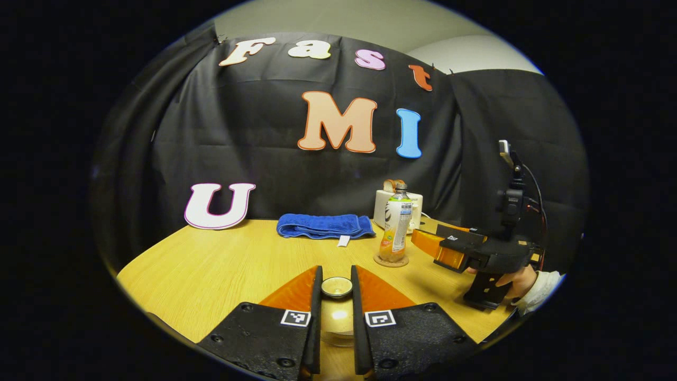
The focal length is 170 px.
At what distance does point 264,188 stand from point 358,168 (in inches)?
17.78

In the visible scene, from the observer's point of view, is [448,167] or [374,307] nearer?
[374,307]

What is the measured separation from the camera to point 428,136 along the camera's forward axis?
83.3cm

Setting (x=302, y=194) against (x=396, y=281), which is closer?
(x=396, y=281)

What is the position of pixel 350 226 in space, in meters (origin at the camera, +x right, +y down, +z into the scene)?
(0.044, 0.145, 0.625)

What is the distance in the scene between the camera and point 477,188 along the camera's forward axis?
0.82 meters

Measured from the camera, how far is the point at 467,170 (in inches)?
34.83

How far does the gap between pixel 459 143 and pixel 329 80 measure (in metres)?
0.92

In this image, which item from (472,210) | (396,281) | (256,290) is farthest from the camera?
(472,210)

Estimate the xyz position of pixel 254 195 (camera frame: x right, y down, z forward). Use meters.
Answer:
(-0.398, 0.014, 0.732)

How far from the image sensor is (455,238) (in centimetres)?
19.1

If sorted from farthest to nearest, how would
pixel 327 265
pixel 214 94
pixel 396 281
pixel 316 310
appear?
pixel 214 94, pixel 327 265, pixel 396 281, pixel 316 310

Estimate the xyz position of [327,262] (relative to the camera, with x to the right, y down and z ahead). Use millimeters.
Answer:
(-27, 190, 378)

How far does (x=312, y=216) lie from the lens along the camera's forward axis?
0.69 m

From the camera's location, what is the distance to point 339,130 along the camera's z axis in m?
0.71

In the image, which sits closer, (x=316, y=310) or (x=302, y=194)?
(x=316, y=310)

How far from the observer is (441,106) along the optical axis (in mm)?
819

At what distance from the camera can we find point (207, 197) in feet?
1.91

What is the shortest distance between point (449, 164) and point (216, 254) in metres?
1.20

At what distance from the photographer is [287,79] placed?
1.991 ft

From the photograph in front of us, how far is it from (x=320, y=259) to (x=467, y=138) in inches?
47.01

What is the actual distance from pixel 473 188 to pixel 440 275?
35.09 inches
